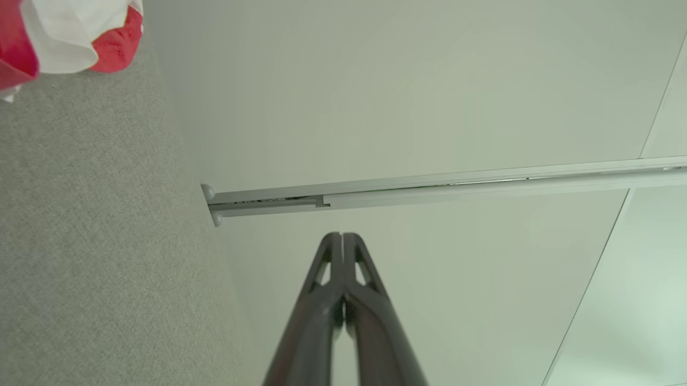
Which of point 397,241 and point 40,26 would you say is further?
point 397,241

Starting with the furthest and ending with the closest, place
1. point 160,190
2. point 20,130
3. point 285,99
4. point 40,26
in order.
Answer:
point 285,99 → point 160,190 → point 20,130 → point 40,26

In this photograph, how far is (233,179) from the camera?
2.388 feet

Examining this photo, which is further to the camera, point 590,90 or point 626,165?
point 626,165

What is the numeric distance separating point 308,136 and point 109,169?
0.49 meters

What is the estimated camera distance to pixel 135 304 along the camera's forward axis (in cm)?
22.3

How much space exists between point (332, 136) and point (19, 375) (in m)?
0.61

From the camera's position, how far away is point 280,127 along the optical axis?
68.3 centimetres

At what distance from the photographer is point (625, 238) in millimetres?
865

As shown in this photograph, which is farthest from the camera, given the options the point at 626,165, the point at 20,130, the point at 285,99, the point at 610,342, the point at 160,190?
the point at 610,342

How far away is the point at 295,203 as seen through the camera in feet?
2.51

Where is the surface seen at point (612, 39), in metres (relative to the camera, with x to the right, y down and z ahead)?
(0.537, -0.308, 0.637)

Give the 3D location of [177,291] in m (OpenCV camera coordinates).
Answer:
(-0.147, 0.087, 0.284)

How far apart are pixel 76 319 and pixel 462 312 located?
967mm

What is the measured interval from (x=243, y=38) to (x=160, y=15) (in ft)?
0.47

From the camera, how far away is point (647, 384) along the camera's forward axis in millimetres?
1201

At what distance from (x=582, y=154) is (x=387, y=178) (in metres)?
0.46

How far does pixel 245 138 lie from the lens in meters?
0.69

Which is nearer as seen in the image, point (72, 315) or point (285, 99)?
point (72, 315)

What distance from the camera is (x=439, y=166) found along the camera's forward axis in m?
0.74

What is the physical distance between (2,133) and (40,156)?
2.1cm

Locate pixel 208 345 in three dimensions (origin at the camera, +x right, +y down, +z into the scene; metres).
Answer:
(-0.141, 0.158, 0.328)

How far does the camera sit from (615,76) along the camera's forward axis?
0.67 m
